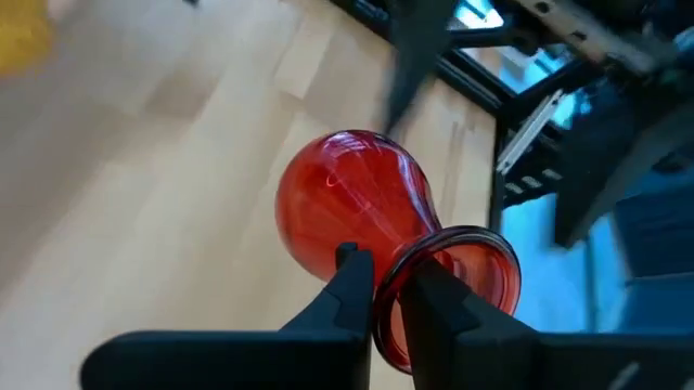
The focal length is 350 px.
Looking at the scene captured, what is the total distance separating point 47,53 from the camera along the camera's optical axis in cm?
31.7

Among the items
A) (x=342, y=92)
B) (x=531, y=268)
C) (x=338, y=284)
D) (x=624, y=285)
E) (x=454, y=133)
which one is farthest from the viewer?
(x=624, y=285)

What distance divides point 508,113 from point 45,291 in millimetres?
664

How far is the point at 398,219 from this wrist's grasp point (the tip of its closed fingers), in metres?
0.03

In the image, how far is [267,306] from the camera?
13.53 inches

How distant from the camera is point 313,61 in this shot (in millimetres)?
468

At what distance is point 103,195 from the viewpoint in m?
0.30

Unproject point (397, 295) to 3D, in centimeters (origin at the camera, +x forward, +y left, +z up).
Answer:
(9.4, -1.3, -2.6)

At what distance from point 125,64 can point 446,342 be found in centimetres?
40.8

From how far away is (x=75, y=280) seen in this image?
0.28m

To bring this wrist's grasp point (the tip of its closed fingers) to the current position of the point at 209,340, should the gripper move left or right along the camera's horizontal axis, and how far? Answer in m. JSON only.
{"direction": "left", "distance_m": 0.024}

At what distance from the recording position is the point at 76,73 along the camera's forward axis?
32.4cm

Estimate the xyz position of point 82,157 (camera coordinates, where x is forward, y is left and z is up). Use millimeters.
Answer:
(306, 235, 36)

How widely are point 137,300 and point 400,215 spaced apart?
0.879 ft

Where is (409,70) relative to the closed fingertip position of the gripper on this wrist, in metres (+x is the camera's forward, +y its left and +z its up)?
(0.024, -0.012, 0.068)

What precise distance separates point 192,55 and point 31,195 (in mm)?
205

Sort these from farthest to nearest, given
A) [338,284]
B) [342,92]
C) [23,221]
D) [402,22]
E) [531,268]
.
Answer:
[531,268], [342,92], [23,221], [402,22], [338,284]

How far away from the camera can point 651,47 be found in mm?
147

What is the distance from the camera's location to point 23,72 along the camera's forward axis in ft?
0.99

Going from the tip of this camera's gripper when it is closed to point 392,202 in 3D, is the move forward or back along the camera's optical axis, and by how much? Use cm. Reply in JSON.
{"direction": "forward", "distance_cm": 2.6}

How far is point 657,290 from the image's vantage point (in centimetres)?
200.5

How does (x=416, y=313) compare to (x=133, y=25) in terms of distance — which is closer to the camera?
(x=416, y=313)

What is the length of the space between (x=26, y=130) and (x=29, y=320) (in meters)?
0.15

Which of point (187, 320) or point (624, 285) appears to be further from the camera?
point (624, 285)

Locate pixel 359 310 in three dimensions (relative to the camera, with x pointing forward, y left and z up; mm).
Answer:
(65, -2, -21)

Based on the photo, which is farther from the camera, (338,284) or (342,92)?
(342,92)

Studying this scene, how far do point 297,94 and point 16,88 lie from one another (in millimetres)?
263
